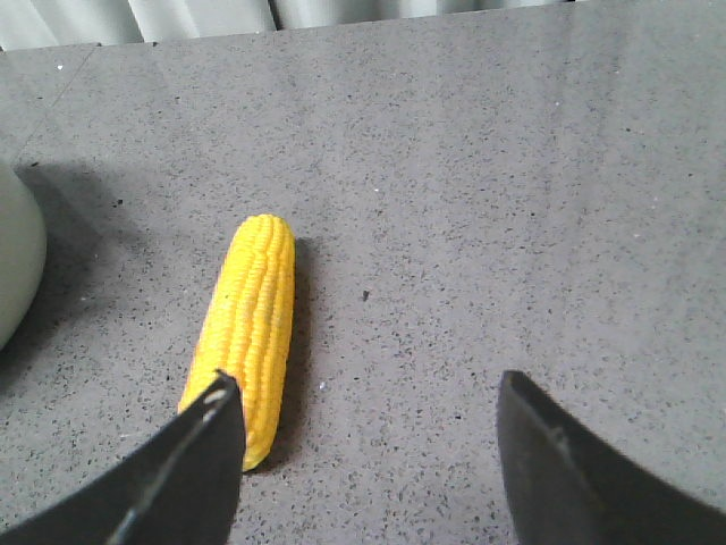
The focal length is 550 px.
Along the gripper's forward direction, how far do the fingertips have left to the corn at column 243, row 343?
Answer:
15.4 cm more.
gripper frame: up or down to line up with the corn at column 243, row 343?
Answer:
Go down.
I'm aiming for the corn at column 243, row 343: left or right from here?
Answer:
Hmm, left.
